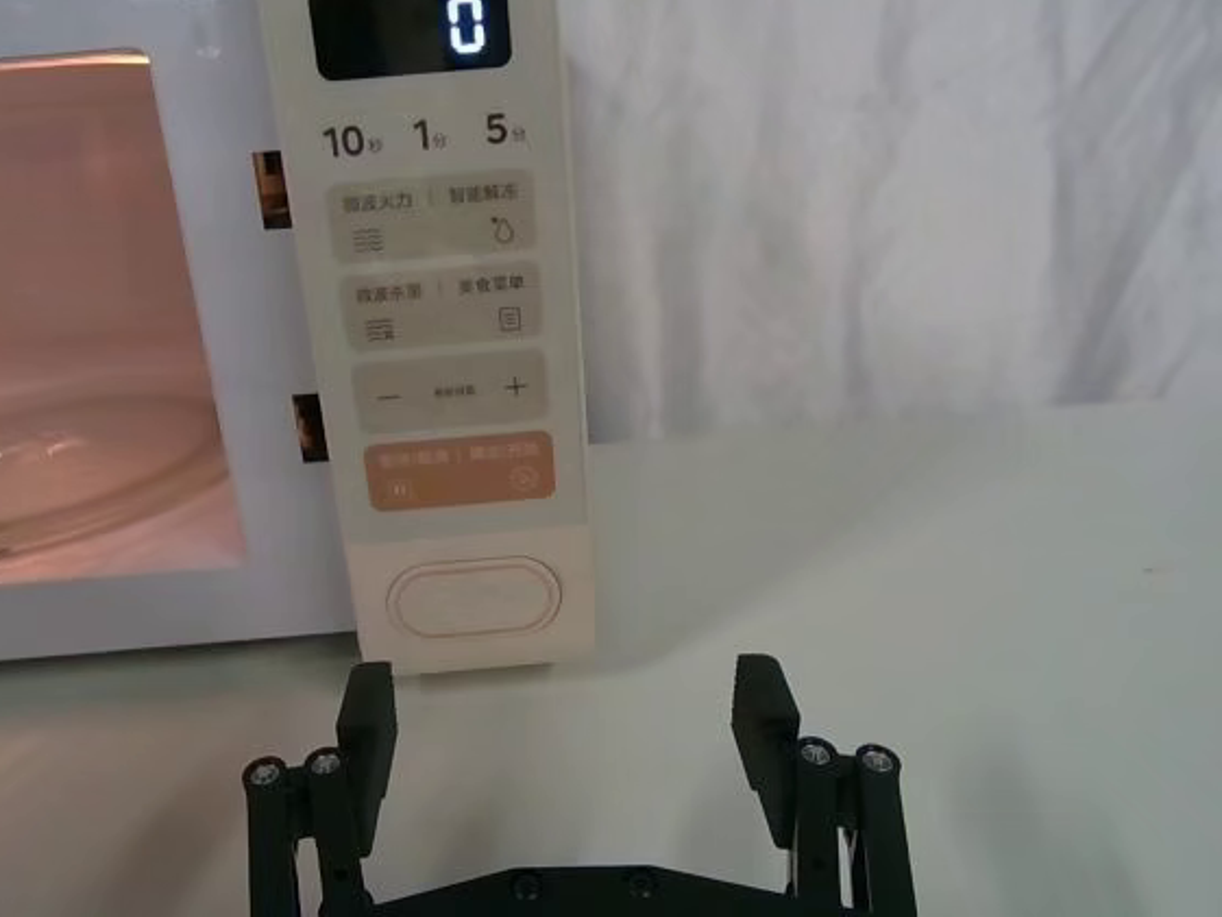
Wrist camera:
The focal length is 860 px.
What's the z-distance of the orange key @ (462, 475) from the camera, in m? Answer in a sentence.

The orange key @ (462, 475) sits 0.268 metres from the camera.

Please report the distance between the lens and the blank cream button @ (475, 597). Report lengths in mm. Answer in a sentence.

Relative to the camera, the blank cream button @ (475, 597) sits at a depth of 283 millimetres.

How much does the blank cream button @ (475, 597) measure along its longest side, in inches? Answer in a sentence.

Physically, the blank cream button @ (475, 597) is about 2.3 inches in length.

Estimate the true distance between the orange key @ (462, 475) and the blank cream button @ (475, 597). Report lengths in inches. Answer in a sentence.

A straight line from the orange key @ (462, 475) to the blank cream button @ (475, 597) would be 1.7 inches long.

